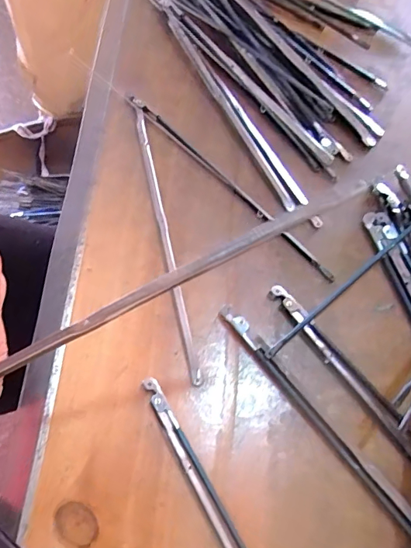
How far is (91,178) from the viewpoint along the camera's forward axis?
0.881 feet

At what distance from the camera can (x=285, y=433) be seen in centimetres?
21.4

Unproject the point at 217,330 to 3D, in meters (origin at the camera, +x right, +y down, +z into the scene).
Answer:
(0.005, 0.030, 0.232)

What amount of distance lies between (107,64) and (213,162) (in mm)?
107

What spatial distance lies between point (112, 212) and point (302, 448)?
0.162 metres

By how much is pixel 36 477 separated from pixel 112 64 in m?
0.264

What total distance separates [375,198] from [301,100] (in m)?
0.081

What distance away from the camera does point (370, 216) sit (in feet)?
0.895

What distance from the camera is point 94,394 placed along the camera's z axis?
209 millimetres

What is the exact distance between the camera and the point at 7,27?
4.021 ft

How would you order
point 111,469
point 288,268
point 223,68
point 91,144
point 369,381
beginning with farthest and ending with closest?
point 223,68
point 91,144
point 288,268
point 369,381
point 111,469

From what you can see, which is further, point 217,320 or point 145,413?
point 217,320

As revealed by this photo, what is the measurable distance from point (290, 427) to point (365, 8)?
0.306 metres

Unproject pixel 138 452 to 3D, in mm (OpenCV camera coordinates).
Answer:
(-32, 84, 199)

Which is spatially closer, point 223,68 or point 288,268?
point 288,268

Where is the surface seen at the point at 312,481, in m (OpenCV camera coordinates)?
(0.048, 0.096, 0.203)

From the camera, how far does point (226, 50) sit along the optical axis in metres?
0.319

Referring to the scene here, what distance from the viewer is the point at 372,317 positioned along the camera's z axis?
0.247m

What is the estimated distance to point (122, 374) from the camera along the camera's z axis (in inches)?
8.50

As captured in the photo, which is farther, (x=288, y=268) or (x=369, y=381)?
(x=288, y=268)

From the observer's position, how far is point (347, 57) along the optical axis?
1.094 feet

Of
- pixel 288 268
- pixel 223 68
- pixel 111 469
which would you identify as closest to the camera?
pixel 111 469

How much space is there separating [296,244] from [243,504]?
5.44 inches
